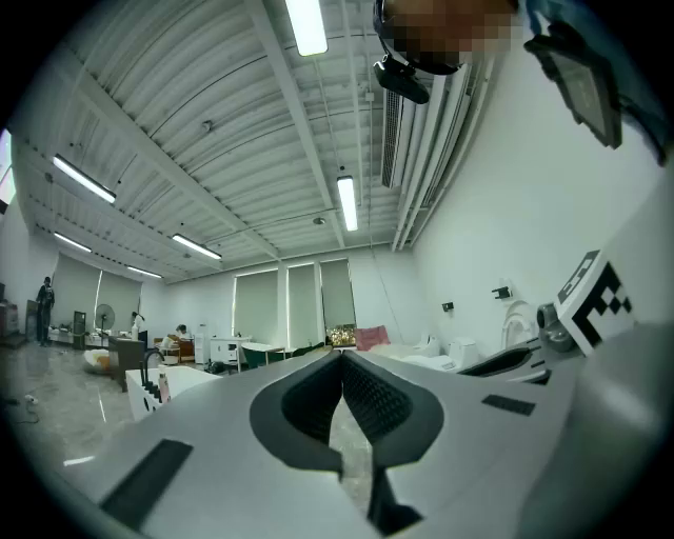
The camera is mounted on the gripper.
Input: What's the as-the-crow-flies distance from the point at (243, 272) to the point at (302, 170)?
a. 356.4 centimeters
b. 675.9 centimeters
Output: a.
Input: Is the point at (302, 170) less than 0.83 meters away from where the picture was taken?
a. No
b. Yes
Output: a.
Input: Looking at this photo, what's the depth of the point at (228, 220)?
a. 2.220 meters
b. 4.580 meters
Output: a.
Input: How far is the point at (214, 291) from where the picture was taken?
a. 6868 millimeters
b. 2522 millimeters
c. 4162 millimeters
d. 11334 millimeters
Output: c.
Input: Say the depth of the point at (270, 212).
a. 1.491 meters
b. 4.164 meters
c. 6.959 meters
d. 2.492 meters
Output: d.
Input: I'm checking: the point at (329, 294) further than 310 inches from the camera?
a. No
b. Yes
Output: a.
